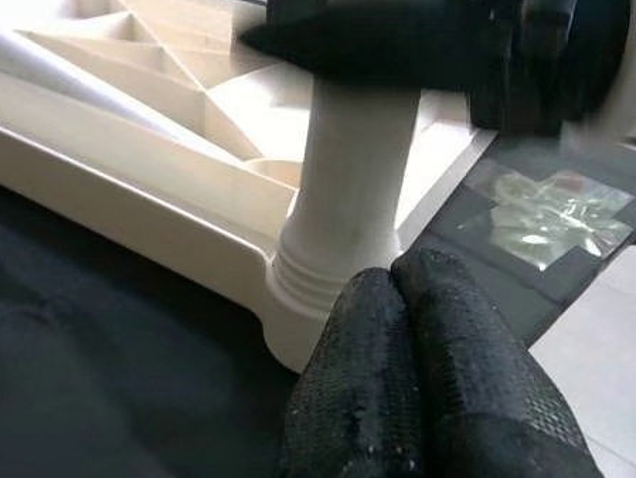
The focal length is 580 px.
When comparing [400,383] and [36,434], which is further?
[36,434]

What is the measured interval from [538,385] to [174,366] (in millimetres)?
169

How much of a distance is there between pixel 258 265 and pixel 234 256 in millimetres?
10

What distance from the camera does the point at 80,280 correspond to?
23.9 centimetres

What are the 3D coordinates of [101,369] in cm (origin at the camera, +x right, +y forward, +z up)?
(-7.5, 20.7, -4.5)

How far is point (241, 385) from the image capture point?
8.22 inches

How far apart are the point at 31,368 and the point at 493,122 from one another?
0.572ft

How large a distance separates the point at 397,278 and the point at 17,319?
18.3 centimetres

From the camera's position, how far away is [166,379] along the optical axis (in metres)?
0.21

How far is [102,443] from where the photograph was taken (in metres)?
0.18

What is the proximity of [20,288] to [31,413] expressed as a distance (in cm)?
6.1

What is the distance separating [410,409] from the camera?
0.208 feet

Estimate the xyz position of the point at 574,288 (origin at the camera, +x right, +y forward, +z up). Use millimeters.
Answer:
(130, 285, -25)

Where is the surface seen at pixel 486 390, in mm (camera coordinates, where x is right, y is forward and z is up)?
(18, 62, -16)

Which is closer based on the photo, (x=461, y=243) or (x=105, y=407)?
(x=105, y=407)

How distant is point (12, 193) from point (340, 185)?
17.1 cm

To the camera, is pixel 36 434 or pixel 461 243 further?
pixel 461 243

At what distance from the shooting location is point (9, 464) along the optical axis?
0.17 m

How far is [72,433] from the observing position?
18.6cm

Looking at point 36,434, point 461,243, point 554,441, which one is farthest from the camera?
point 461,243

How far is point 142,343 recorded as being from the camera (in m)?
0.22

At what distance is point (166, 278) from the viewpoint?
24.4cm

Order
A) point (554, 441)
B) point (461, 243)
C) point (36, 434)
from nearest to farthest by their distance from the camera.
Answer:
point (554, 441), point (36, 434), point (461, 243)
